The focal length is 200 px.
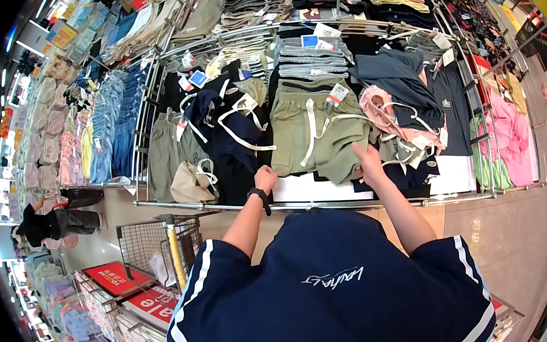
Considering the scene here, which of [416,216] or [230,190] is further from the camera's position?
[230,190]

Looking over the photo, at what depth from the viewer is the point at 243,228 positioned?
47.6 cm

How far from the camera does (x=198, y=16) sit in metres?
0.881

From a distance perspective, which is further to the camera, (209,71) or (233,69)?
(209,71)

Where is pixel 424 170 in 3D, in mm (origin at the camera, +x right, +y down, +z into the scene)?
(556, -4, 608)

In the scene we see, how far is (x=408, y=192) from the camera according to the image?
2.086ft

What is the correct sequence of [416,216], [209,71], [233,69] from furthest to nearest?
1. [209,71]
2. [233,69]
3. [416,216]

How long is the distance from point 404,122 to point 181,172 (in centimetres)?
82.1

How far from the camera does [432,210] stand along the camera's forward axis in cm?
123.1

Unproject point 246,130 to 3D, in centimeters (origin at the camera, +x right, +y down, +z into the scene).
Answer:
(-8.8, -12.7, 63.8)

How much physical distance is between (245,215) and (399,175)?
548 millimetres

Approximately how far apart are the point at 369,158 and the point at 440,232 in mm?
1421

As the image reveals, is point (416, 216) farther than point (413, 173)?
No

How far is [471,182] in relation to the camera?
575mm

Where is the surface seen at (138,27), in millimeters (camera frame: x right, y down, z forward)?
(-1149, -1142, 1066)

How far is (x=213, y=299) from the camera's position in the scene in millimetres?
234

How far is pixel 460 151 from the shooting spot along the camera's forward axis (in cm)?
58.0

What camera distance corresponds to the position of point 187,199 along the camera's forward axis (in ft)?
2.529

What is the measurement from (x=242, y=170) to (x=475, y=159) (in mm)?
1012

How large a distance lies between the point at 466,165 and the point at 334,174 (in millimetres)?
625

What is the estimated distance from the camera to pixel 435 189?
61.0 centimetres

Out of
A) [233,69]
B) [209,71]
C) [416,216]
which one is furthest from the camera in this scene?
[209,71]

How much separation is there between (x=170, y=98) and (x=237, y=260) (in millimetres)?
813
